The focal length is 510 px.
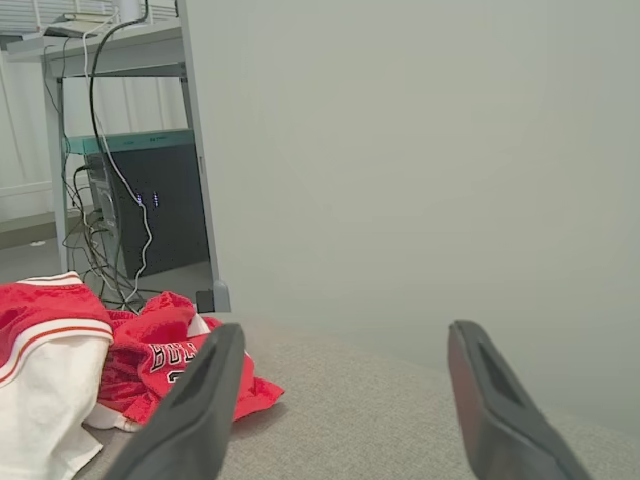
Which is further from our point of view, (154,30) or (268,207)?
(154,30)

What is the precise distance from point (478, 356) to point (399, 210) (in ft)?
2.270

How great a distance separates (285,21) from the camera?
84.8cm

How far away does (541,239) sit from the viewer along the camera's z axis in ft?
2.087

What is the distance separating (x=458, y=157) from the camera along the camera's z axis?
69.2 cm

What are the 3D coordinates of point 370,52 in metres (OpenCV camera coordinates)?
(0.073, -0.267, 0.754)

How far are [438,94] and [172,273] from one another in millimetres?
1576

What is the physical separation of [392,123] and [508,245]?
24.3 cm

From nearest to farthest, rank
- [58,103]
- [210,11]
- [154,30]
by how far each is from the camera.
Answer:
[210,11] → [154,30] → [58,103]

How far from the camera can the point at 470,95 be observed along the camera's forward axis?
66.6 centimetres

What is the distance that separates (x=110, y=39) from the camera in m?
1.263

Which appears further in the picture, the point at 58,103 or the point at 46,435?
the point at 58,103

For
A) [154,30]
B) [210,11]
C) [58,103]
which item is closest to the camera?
[210,11]

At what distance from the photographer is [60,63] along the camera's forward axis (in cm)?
169.6

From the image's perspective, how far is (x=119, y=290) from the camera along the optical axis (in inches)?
72.22

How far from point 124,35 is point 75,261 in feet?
3.557

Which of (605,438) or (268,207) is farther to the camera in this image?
(268,207)

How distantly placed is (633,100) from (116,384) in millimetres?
578

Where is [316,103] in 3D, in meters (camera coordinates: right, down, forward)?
(-0.005, -0.218, 0.839)

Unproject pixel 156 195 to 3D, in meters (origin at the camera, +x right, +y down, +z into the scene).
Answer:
(-0.627, -0.167, 1.997)

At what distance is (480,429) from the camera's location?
0.079 m

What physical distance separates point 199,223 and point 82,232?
17.77 inches

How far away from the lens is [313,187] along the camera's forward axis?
34.79 inches
